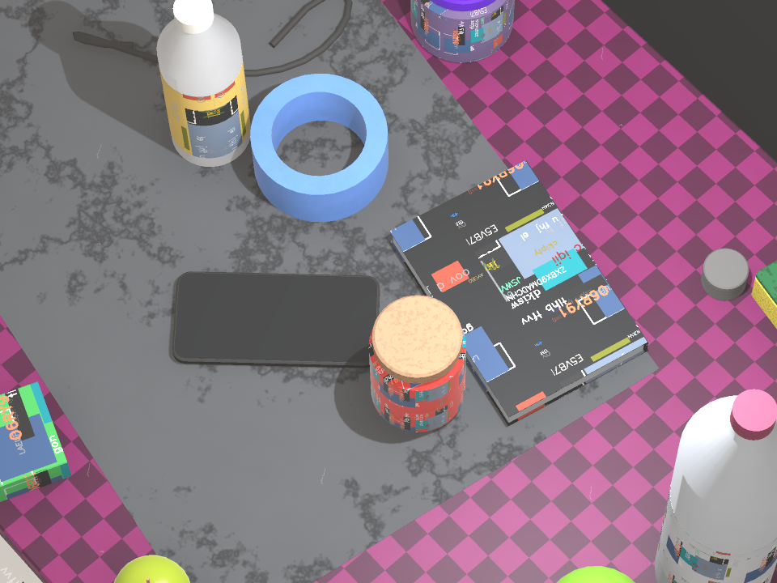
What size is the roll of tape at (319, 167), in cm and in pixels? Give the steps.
Actual span ≈ 11.9 cm
Endpoints: (319, 74), (319, 221)
Span in pixels = 221 - 74 = 147 px
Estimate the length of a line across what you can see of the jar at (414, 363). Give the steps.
Actual span ≈ 7.2 cm
Endpoints: (370, 363), (465, 363)
Span in pixels = 465 - 370 = 95 px
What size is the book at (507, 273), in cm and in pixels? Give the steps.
Actual span ≈ 18.5 cm
Endpoints: (458, 196), (580, 387)
Span in pixels = √((580 - 458)² + (387 - 196)²) = 227 px
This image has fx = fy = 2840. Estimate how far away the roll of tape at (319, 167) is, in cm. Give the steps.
Depth = focal length · actual span / span in pixels = 2840 · 11.9 / 147 = 229.9 cm
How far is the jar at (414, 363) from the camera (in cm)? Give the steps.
Depth = focal length · actual span / span in pixels = 2840 · 7.2 / 95 = 215.2 cm
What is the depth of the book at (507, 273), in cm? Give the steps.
Depth = focal length · actual span / span in pixels = 2840 · 18.5 / 227 = 231.5 cm
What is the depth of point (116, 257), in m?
2.273
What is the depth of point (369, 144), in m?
2.258
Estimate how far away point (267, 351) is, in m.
2.227
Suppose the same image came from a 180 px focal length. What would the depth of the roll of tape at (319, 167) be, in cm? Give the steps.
Depth = focal length · actual span / span in pixels = 180 · 11.9 / 147 = 14.6 cm
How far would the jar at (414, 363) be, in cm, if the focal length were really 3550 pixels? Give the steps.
Depth = focal length · actual span / span in pixels = 3550 · 7.2 / 95 = 269.1 cm
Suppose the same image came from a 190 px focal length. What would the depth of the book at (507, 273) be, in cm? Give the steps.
Depth = focal length · actual span / span in pixels = 190 · 18.5 / 227 = 15.5 cm
